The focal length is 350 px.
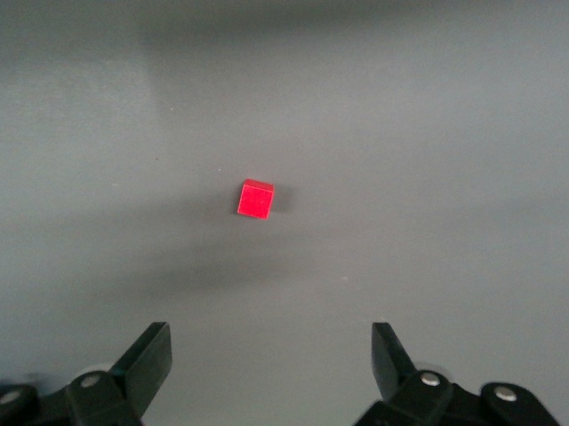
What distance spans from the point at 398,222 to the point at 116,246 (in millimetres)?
362

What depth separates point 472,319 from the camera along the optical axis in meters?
0.49

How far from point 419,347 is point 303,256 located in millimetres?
226

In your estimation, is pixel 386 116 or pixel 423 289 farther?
pixel 423 289

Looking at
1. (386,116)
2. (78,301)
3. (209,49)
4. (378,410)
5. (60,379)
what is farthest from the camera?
(60,379)

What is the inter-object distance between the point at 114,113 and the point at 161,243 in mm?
164

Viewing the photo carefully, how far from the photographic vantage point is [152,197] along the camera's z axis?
16.47 inches

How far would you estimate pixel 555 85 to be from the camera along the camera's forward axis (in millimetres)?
405

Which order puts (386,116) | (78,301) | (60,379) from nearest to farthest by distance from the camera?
(386,116)
(78,301)
(60,379)

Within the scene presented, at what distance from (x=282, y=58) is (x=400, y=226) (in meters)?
0.25

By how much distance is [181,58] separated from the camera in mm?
377

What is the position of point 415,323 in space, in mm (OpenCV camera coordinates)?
(183, 155, 486)

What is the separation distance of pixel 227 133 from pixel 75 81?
0.17 metres

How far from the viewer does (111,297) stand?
1.487ft

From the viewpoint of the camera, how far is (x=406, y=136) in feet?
1.35

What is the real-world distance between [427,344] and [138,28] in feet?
1.80

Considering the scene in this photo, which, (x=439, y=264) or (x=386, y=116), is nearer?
(x=386, y=116)

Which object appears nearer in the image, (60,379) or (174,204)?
(174,204)

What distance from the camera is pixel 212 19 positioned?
368 millimetres

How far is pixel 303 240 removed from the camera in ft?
1.45

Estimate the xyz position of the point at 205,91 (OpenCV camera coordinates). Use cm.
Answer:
(-9.2, -13.9, 38.8)

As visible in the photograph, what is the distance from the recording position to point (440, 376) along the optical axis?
0.10 meters

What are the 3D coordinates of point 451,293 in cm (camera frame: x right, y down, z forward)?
(22.9, 11.0, 47.6)
